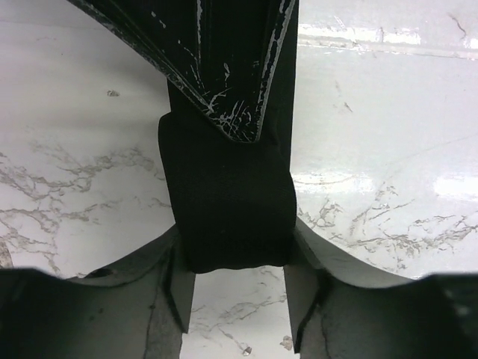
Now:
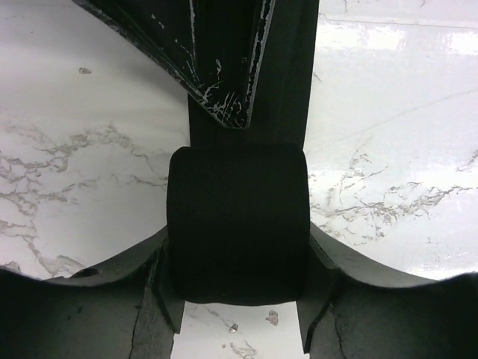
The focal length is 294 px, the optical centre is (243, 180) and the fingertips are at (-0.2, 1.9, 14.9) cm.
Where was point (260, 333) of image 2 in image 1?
[273, 356]
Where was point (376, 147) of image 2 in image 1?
[404, 180]
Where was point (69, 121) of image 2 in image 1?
[95, 143]
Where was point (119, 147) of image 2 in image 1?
[143, 170]
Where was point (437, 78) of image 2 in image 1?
[473, 113]
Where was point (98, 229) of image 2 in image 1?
[118, 250]
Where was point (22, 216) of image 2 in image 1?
[44, 233]
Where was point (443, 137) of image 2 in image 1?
[474, 172]
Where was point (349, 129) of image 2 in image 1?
[378, 160]
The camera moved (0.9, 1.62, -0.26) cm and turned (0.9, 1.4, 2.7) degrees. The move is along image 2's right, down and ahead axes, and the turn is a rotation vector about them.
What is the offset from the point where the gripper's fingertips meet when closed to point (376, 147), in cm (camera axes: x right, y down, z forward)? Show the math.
In image 1: (404, 180)
Lens distortion: small
With the camera's turn undone = (404, 180) rotated by (-0.9, -1.4, -2.7) degrees = (395, 177)
Parallax in y = 177 - 147 = 30 px
Pixels from centre = 177 - 180 = -3 px
Depth = (focal length × move down - pixels from centre × move ahead) / parallax = (294 × 1.62 - (-3) × (-0.26)) / 30 = (476.28 - 0.78) / 30 = 475.5 / 30 = 15.8 cm
Right of the camera = (x - centre x) × depth / focal length = (376 - 243) × 15.8 / 294 = 7.1 cm
Down from the camera = (y - centre y) × depth / focal length = (147 - 180) × 15.8 / 294 = -1.8 cm
Offset = (right, down, depth) - fingertips = (7.1, -1.8, 15.8) - (-0.2, 1.9, 14.9) = (7.3, -3.7, 0.9) cm
Would closing now pinch that exact spot? no
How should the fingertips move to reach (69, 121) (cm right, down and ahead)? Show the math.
In image 1: (95, 143)
Lens distortion: small
With the camera's turn undone = (95, 143) rotated by (-0.9, -1.4, -2.7) degrees = (85, 154)
Parallax in y = 154 - 121 = 33 px
Pixels from centre = 154 - 180 = -26 px
Depth = (focal length × move down - pixels from centre × move ahead) / parallax = (294 × 1.62 - (-26) × (-0.26)) / 33 = (476.28 - 6.76) / 33 = 469.52 / 33 = 14.2 cm
Right of the camera = (x - centre x) × depth / focal length = (69 - 243) × 14.2 / 294 = -8.4 cm
Down from the camera = (y - centre y) × depth / focal length = (121 - 180) × 14.2 / 294 = -2.8 cm
Offset = (right, down, depth) - fingertips = (-8.4, -2.8, 14.2) - (-0.2, 1.9, 14.9) = (-8.2, -4.7, -0.7) cm
Would closing now pinch that exact spot? no
